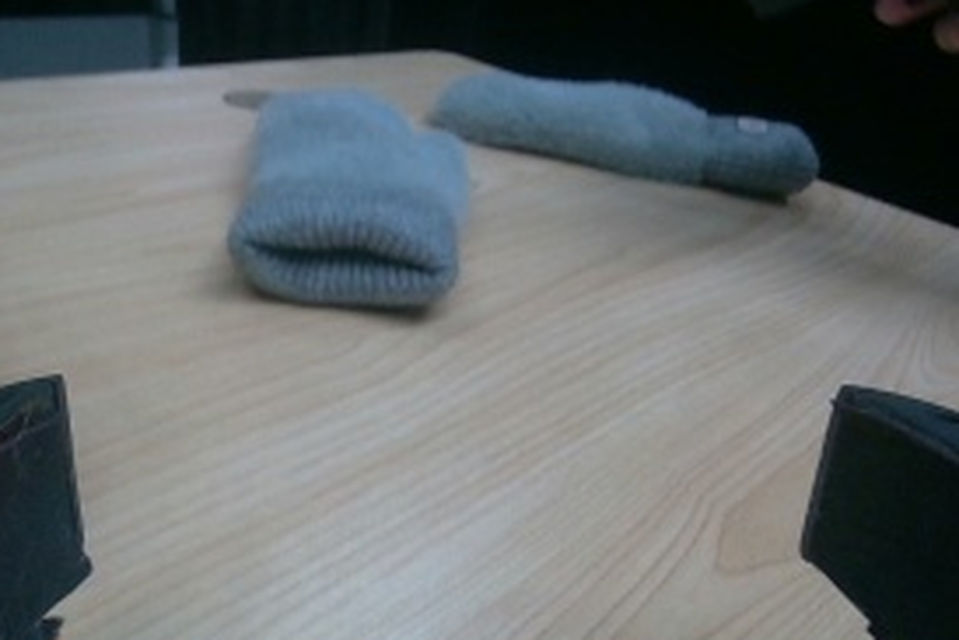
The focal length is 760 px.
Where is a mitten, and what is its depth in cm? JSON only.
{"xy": [341, 239], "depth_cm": 26.1}
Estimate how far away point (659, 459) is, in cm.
22.6
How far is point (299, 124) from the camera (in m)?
0.352
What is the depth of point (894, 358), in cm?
29.5
